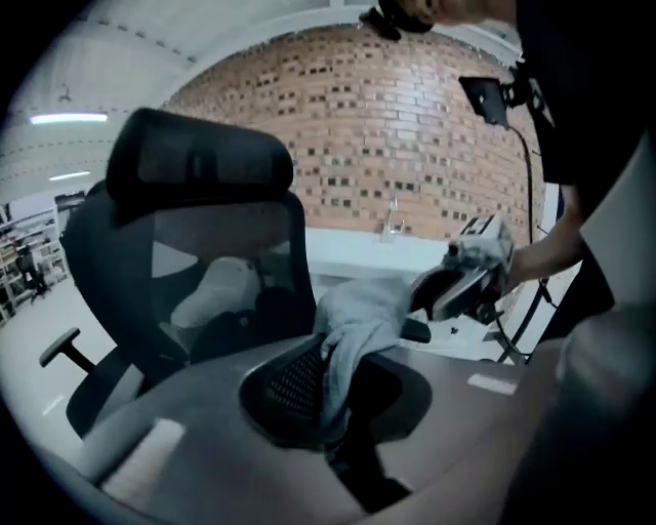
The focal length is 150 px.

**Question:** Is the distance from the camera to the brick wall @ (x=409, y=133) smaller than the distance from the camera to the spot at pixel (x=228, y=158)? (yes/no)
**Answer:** no

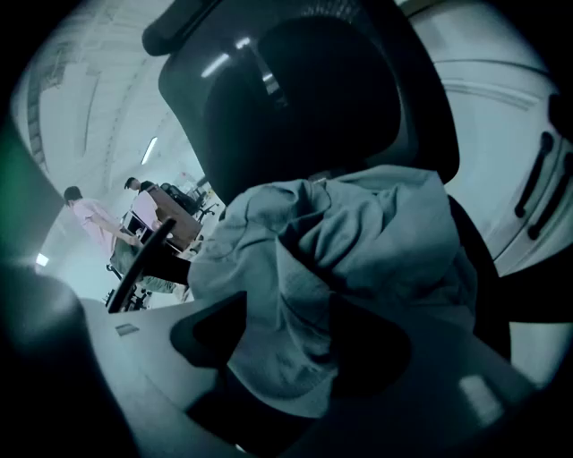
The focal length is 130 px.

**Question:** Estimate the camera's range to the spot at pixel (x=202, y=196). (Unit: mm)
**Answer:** 2350

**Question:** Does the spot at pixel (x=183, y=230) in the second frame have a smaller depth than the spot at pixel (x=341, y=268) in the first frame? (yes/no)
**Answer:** no

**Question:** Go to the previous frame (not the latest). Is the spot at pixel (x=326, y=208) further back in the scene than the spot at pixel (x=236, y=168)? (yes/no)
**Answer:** yes

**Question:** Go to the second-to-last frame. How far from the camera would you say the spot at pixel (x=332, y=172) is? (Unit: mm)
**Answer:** 859

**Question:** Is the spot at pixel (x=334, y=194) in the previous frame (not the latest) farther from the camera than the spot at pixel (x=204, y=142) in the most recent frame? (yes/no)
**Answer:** yes

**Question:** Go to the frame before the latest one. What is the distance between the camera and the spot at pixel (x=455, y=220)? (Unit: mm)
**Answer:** 815

